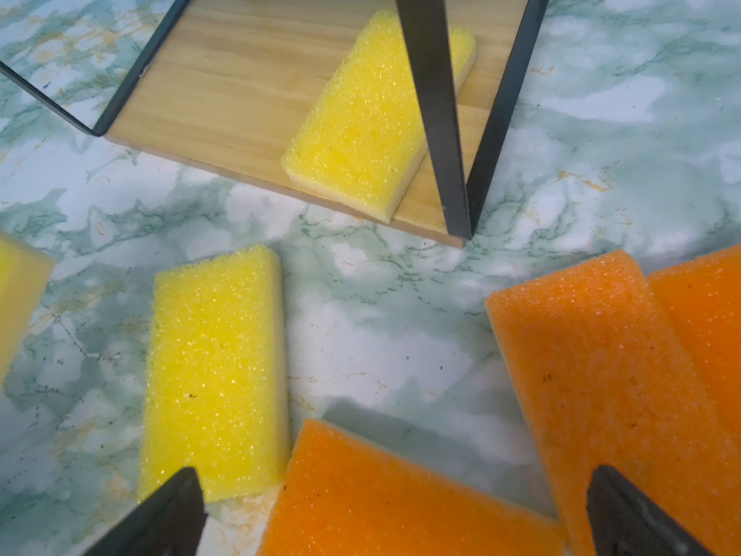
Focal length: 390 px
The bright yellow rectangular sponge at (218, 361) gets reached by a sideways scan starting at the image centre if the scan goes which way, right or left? left
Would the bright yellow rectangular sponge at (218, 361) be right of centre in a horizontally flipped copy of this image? yes
